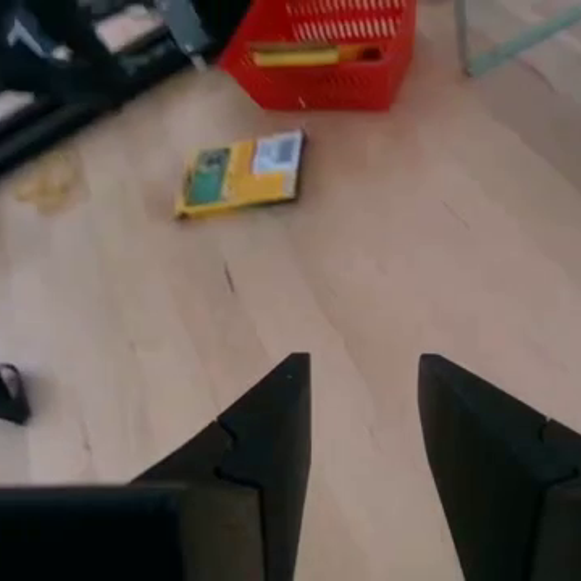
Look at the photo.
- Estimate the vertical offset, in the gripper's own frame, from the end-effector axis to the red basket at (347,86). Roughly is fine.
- 0.06 meters up
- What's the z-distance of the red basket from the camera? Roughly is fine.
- roughly 0.42 meters
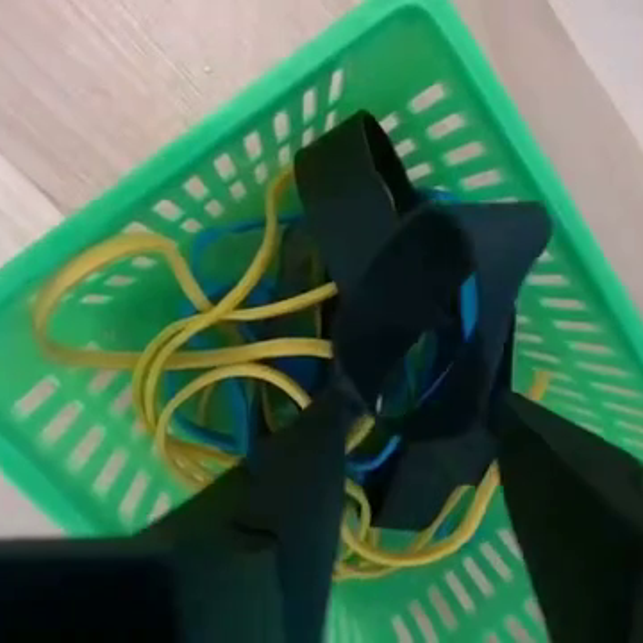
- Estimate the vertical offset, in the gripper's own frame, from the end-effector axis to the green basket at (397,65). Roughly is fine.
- 0.06 meters up
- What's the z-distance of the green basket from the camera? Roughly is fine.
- roughly 0.11 meters
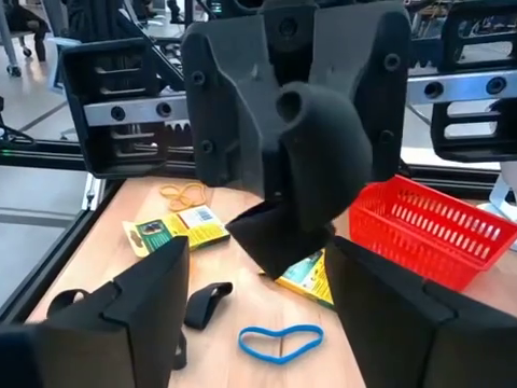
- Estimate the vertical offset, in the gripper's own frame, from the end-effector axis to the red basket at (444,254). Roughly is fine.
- 0.12 meters down
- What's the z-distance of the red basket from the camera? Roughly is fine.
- roughly 0.34 meters
